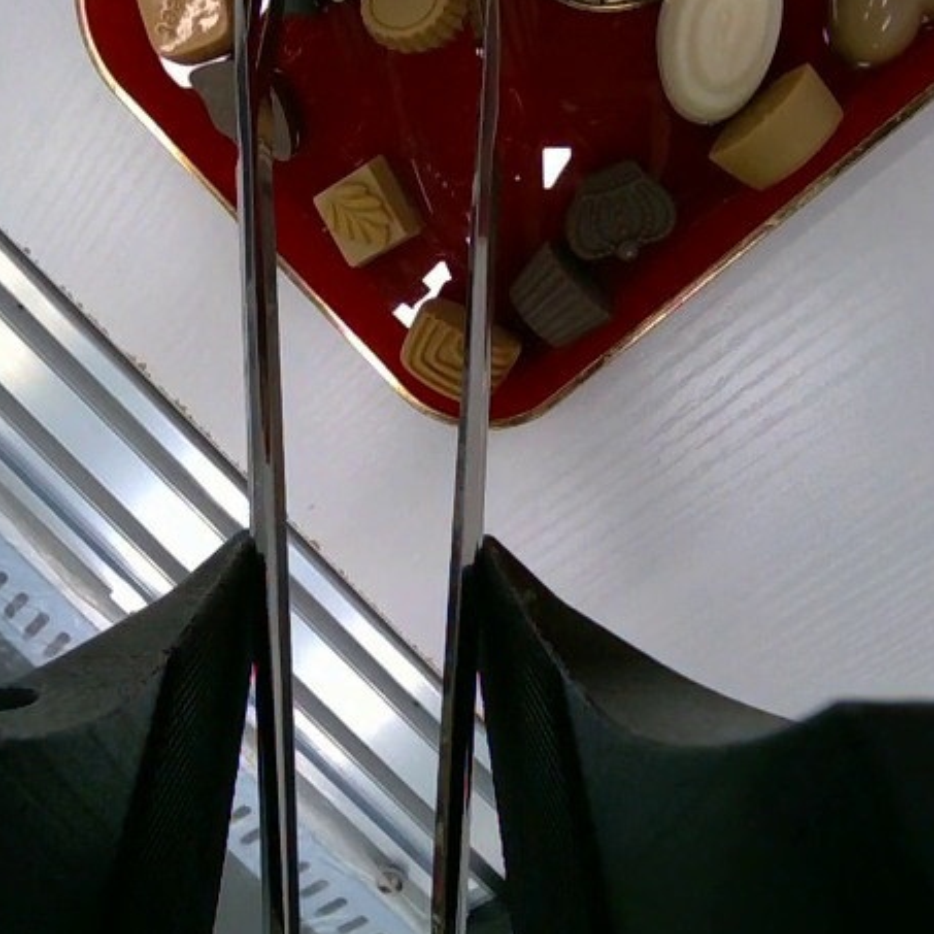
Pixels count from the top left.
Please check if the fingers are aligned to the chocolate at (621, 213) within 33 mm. No.
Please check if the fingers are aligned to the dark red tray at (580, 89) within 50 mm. No.
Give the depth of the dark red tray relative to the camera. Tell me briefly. I'd estimate 200 mm.
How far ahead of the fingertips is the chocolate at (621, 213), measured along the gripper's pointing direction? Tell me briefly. About 85 mm.
